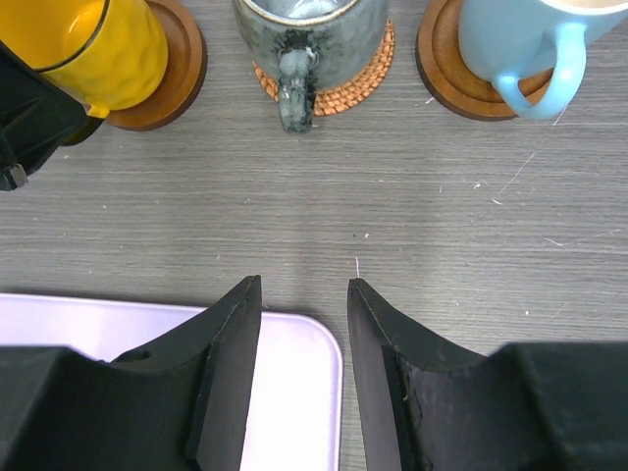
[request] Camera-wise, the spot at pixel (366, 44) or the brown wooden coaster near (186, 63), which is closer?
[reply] the spot at pixel (366, 44)
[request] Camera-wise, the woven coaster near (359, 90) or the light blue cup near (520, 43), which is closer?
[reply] the light blue cup
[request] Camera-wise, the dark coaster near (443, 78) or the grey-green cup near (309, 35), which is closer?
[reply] the grey-green cup
